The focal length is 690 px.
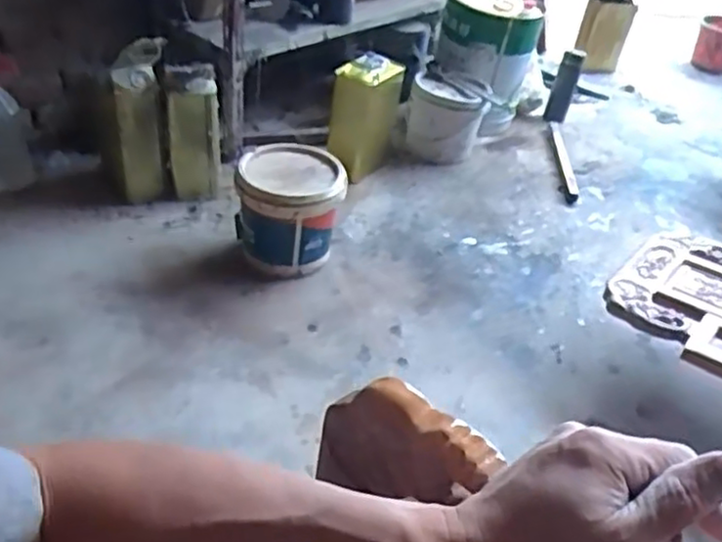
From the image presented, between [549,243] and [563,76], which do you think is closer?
[549,243]

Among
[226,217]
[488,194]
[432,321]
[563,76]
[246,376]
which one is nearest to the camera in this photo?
[246,376]

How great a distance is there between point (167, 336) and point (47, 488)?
0.869m

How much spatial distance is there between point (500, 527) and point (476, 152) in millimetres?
1601

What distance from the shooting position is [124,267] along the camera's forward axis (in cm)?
135.1

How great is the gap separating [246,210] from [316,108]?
791 mm

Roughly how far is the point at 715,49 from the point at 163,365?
2.296m

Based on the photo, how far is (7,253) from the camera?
136.2cm

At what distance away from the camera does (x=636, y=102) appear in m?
2.282

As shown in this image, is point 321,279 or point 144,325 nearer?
point 144,325

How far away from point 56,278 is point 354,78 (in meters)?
0.777

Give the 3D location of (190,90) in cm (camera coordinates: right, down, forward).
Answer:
(-35.4, -37.4, 141.9)

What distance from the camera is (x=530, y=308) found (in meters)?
1.398

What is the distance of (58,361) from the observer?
1118 millimetres

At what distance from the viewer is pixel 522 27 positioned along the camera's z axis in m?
1.766

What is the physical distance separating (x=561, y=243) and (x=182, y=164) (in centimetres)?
88.3

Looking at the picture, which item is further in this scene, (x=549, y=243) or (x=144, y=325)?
(x=549, y=243)

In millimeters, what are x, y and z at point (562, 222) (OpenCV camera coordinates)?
(475, -114, 1652)

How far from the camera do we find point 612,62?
7.894 ft

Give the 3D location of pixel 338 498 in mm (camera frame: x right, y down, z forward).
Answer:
(-12, 117, 356)

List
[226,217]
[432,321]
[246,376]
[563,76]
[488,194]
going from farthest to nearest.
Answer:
[563,76]
[488,194]
[226,217]
[432,321]
[246,376]

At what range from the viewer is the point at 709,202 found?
1.791m

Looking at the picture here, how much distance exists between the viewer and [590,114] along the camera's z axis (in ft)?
7.104
